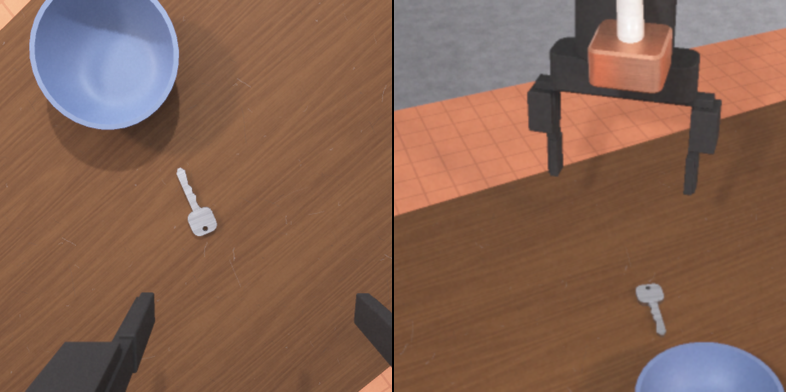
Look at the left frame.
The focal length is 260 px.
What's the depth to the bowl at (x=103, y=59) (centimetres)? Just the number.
18.6
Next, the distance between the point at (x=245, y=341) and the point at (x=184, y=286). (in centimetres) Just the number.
6.6
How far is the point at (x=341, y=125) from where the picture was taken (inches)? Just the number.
7.3
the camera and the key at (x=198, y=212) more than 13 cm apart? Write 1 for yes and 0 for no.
1
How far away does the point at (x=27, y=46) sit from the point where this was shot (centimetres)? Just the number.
19.2
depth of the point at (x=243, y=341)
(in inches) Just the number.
8.1
